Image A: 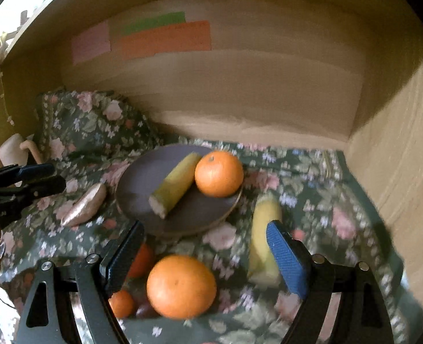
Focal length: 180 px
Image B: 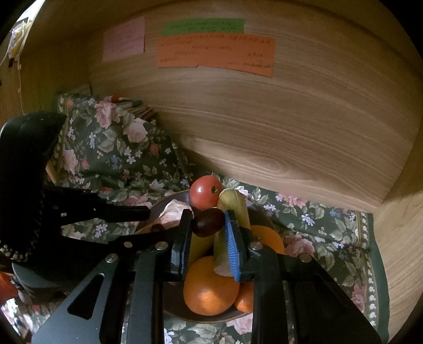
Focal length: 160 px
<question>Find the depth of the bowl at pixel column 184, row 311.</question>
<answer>13 centimeters</answer>
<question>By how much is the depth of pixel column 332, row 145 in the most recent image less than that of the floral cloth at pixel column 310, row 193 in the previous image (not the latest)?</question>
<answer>6 centimeters</answer>
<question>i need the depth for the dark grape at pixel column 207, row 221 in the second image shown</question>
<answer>11 centimeters</answer>
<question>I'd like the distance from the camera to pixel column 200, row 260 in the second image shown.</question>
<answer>14 centimeters</answer>
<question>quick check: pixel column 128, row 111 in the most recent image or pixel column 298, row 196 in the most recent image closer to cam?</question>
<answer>pixel column 128, row 111 in the most recent image</answer>
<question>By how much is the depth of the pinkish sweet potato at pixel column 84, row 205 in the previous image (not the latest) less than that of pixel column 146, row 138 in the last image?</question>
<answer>5 centimeters</answer>
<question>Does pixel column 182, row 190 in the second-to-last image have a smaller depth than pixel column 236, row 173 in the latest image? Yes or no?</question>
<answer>yes</answer>
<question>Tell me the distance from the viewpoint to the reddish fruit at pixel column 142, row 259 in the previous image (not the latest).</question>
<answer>15 centimeters</answer>
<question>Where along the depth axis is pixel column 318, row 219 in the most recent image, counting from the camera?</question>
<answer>23 centimeters</answer>
